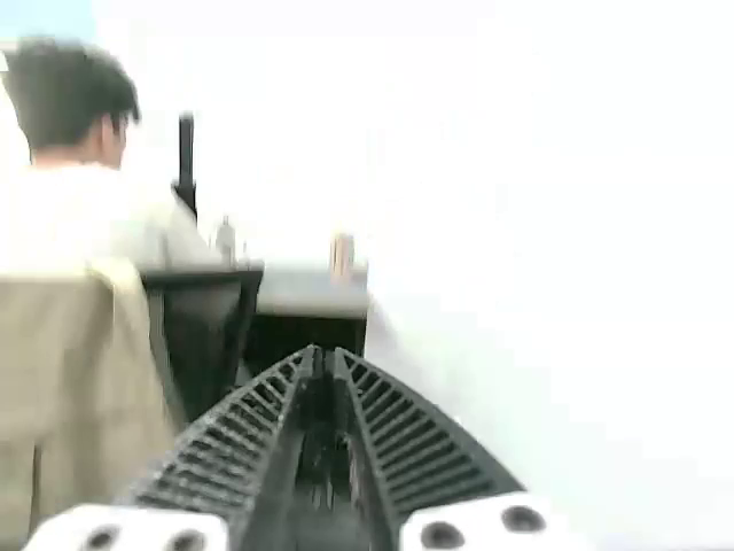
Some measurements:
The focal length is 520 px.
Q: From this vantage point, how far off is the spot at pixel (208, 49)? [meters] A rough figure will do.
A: ~1.70 m
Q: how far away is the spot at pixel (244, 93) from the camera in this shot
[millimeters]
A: ~1716 mm
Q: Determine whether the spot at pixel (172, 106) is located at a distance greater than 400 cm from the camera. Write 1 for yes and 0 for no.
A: 0
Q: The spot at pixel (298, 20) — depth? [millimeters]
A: ~1651 mm
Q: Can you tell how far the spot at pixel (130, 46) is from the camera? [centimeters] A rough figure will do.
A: ~171 cm
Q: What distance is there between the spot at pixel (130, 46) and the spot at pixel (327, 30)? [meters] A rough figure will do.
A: ~0.65 m
